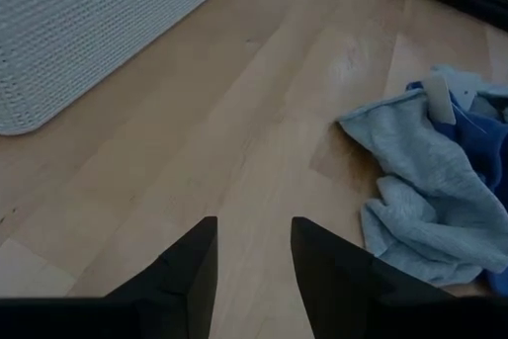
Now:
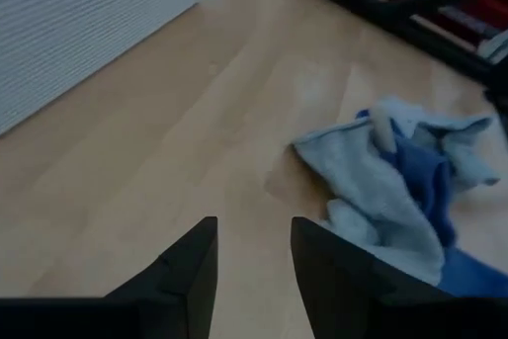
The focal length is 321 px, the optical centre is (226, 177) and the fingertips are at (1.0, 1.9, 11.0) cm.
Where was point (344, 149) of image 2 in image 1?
[395, 124]
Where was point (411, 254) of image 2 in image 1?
[475, 232]
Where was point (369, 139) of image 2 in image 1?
[422, 112]
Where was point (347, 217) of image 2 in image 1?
[400, 195]
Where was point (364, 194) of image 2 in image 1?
[419, 169]
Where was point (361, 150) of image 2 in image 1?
[414, 124]
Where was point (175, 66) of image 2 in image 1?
[210, 48]
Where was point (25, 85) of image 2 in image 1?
[63, 73]
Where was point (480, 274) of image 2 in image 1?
out of view
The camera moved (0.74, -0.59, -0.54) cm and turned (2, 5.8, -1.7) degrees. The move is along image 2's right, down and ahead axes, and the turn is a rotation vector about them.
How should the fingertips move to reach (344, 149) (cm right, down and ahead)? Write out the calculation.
In image 1: (395, 124)
Lens distortion: small, but the parallax is too slight for a reliable depth
Estimated depth ≈ 25.1 cm
Right of the camera = (x - centre x) · depth / focal length = (344 - 226) · 25.1 / 321 = 9.2 cm
Down from the camera = (y - centre y) · depth / focal length = (149 - 177) · 25.1 / 321 = -2.2 cm
From the fingertips = (right, down, depth) - fingertips = (9.2, -2.2, 25.1) - (1.0, 1.9, 11.0) = (8.2, -4.1, 14.1) cm
Between the fingers? no
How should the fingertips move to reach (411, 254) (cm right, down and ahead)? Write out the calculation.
In image 1: (475, 232)
Lens distortion: small, but the parallax is too slight for a reliable depth
Estimated depth ≈ 19.6 cm
Right of the camera = (x - centre x) · depth / focal length = (411 - 226) · 19.6 / 321 = 11.3 cm
Down from the camera = (y - centre y) · depth / focal length = (254 - 177) · 19.6 / 321 = 4.7 cm
From the fingertips = (right, down, depth) - fingertips = (11.3, 4.7, 19.6) - (1.0, 1.9, 11.0) = (10.3, 2.8, 8.6) cm
Between the fingers? no
